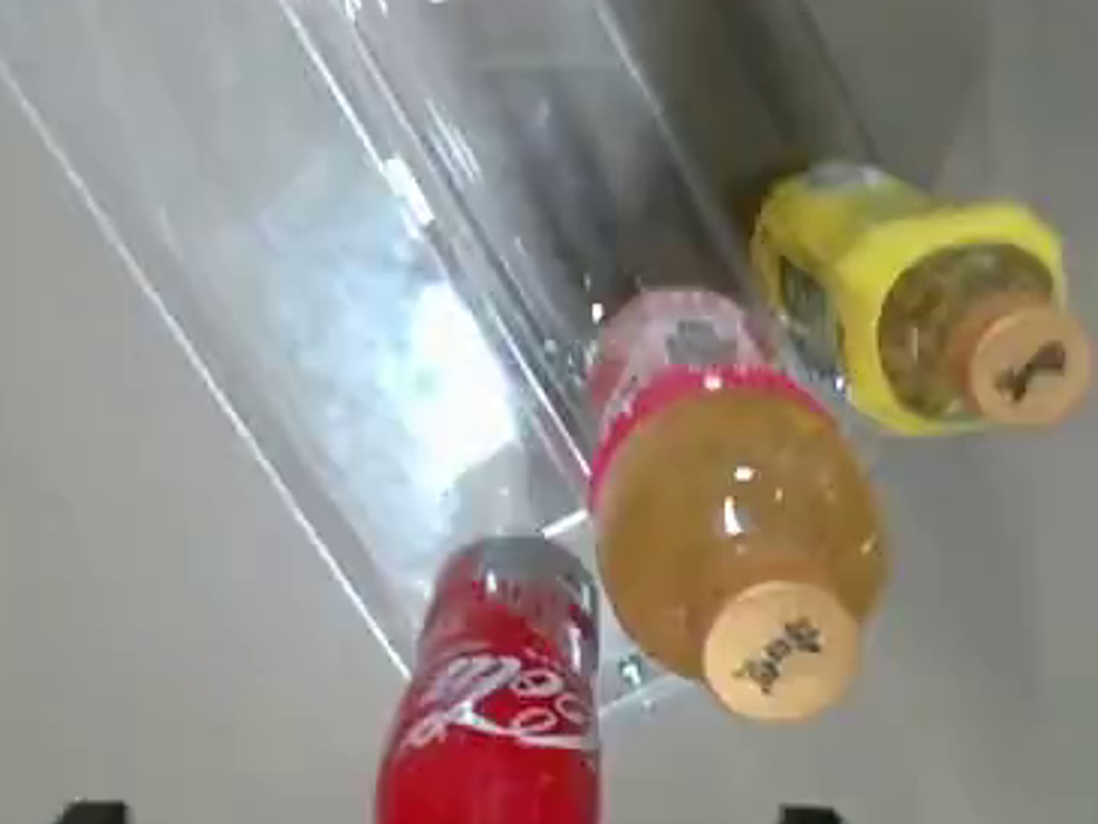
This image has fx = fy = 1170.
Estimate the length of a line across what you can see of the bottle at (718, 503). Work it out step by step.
True span ≈ 6.3 cm
Opposite edges: (591, 503), (873, 503)
Span in pixels = 873 - 591 = 282 px
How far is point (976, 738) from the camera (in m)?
0.545
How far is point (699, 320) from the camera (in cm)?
36.8
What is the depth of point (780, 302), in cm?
45.1
